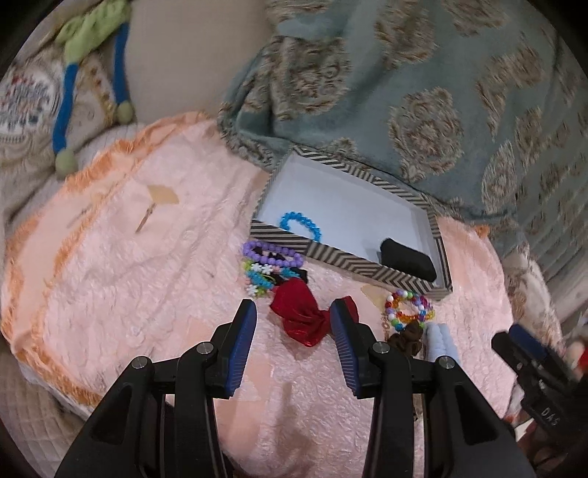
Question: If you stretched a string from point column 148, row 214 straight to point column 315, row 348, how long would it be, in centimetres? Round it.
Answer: Around 29 cm, point to point.

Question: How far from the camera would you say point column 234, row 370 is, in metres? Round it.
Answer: I'd estimate 0.07 m.

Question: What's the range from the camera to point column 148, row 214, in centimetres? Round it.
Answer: The depth is 28 cm.

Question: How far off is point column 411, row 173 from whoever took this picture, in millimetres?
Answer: Roughly 451 mm.

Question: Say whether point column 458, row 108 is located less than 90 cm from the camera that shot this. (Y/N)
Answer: Y.

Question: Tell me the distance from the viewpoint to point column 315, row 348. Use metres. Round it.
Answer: About 0.22 m.

